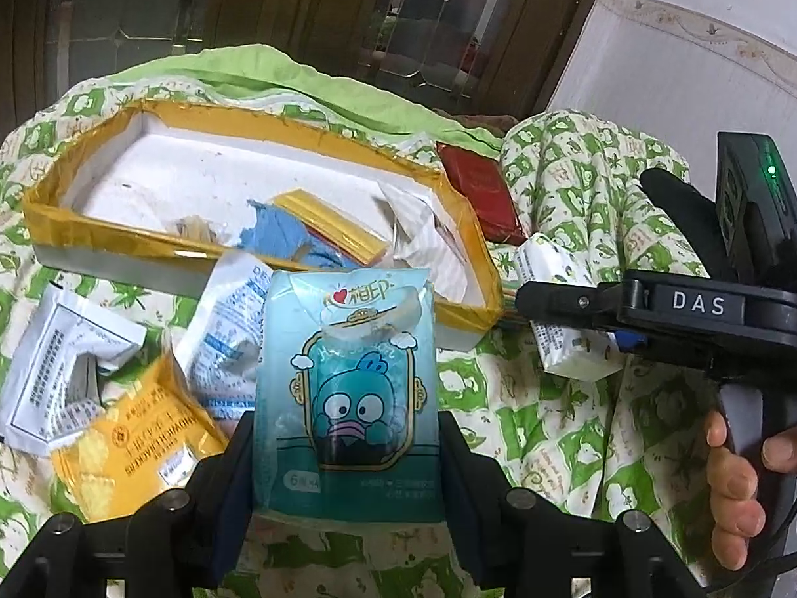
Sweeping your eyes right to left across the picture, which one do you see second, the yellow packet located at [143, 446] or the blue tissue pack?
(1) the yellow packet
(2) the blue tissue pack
1

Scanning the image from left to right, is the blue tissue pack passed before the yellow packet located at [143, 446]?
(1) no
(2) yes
1

